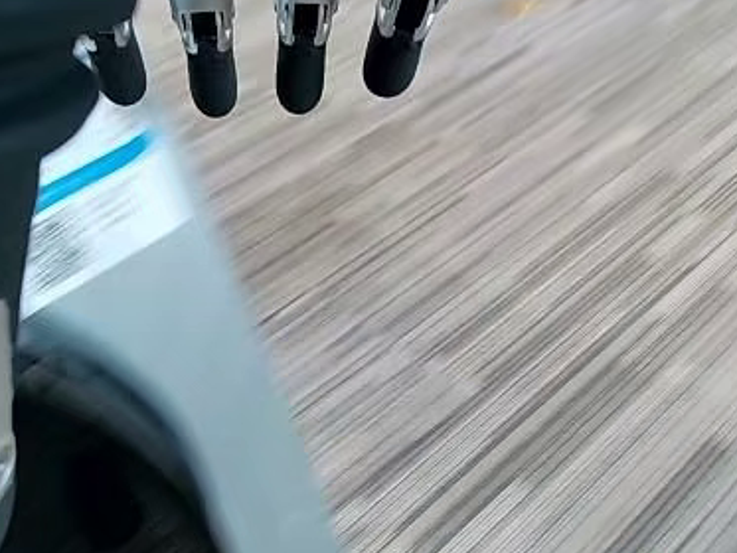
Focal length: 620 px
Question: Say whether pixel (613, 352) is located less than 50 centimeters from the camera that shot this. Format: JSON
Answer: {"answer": false}

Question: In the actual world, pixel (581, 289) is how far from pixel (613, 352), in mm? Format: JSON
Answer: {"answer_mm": 102}

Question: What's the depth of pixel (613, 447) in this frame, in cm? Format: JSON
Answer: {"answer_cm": 73.2}

